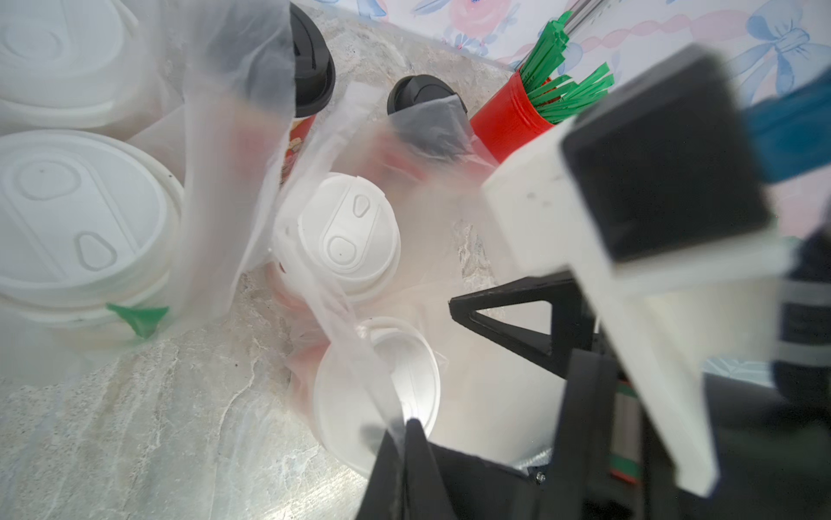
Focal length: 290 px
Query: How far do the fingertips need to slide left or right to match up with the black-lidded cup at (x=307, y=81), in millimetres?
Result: 72 millimetres to the left.
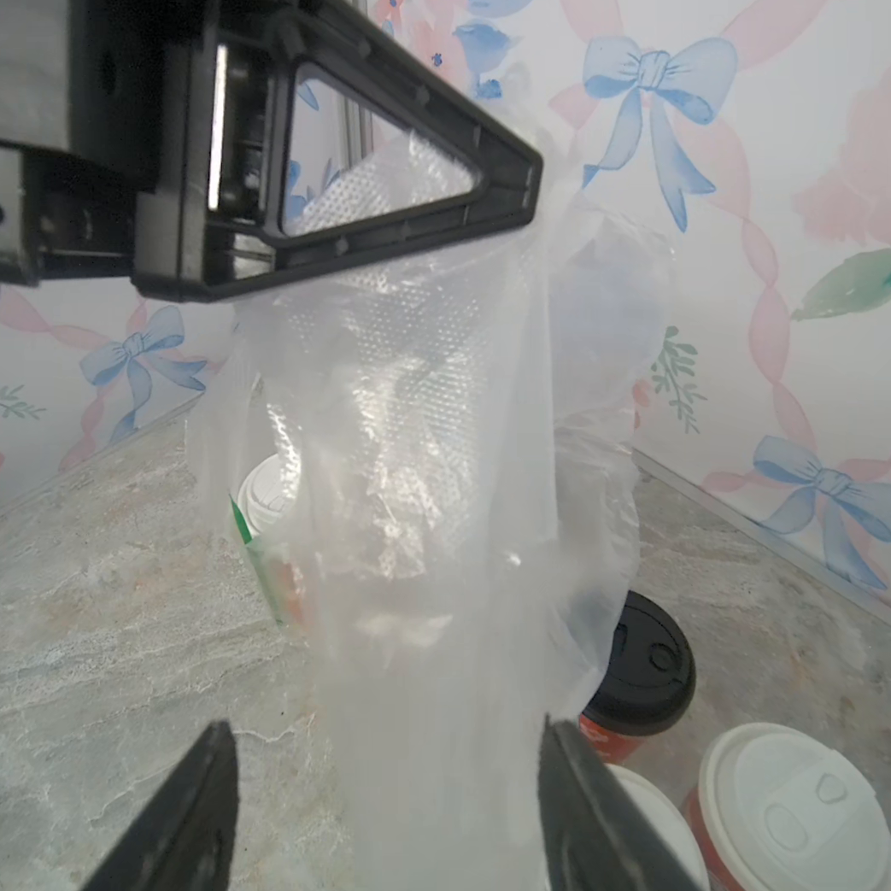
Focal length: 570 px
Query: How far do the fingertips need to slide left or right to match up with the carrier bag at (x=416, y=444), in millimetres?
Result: 3 millimetres to the right.
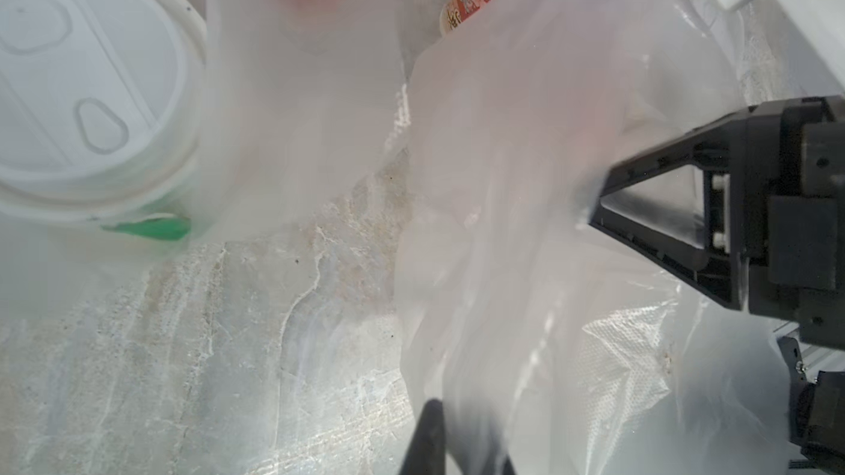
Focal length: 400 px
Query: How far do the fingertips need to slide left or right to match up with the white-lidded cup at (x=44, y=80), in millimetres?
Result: 128 millimetres to the left.
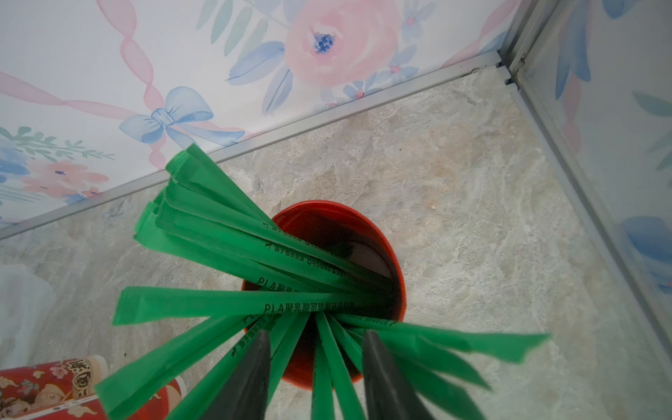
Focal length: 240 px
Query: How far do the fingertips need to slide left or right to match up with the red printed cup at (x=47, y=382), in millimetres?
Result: 335 millimetres to the left.
